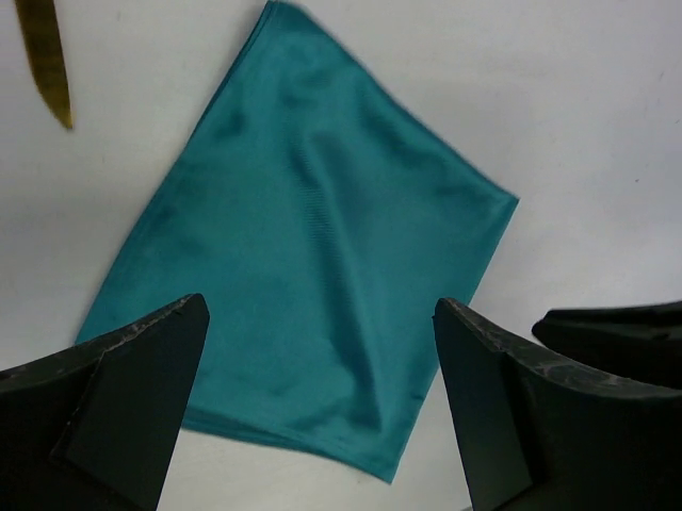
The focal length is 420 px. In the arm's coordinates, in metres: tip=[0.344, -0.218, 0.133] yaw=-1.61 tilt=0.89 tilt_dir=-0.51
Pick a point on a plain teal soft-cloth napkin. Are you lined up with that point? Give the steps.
Plain teal soft-cloth napkin: pixel (321, 217)
Going straight down, the gripper lands at: (230, 267)
Offset right in the picture ≈ 0.061 m
Offset up in the picture ≈ 0.029 m
Picture right, in the arm's axes = (cos(yaw), sin(yaw)) = (cos(-1.61), sin(-1.61)) = (-0.039, -0.999)
Picture up, in the arm's axes = (-sin(yaw), cos(yaw)) = (0.999, -0.039)
Move = offset right × picture right + offset up × picture up = 0.061 × (-0.039, -0.999) + 0.029 × (0.999, -0.039) = (0.027, -0.062) m
Target = tip + move = (0.344, -0.218) + (0.027, -0.062) = (0.371, -0.280) m
Length of the move = √(0.027² + (-0.062)²) = 0.068 m
Lined up (within 0.02 m)? 0.068 ≥ 0.02, so no
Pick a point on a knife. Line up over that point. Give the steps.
Knife: pixel (41, 39)
Going straight down, the gripper lands at: (230, 267)
Offset right in the picture ≈ -0.088 m
Offset up in the picture ≈ 0.115 m
Picture right, in the arm's axes = (cos(yaw), sin(yaw)) = (cos(-1.61), sin(-1.61)) = (-0.039, -0.999)
Picture up, in the arm's axes = (-sin(yaw), cos(yaw)) = (0.999, -0.039)
Move = offset right × picture right + offset up × picture up = -0.088 × (-0.039, -0.999) + 0.115 × (0.999, -0.039) = (0.118, 0.083) m
Target = tip + move = (0.344, -0.218) + (0.118, 0.083) = (0.462, -0.135) m
Length of the move = √(0.118² + 0.083²) = 0.144 m
Lined up already (within 0.02 m)? 0.144 ≥ 0.02, so no
